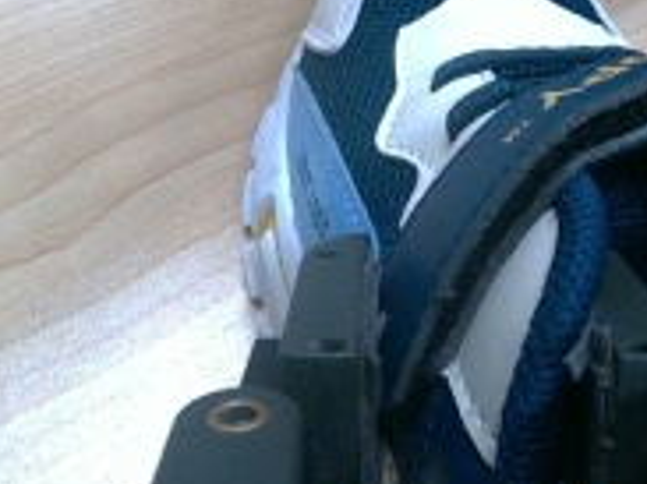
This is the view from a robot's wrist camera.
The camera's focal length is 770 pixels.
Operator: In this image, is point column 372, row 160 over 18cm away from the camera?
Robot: no
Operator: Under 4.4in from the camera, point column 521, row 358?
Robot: yes
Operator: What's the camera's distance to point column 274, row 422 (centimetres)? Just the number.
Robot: 7.4
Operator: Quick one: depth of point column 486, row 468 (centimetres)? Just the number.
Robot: 8.3
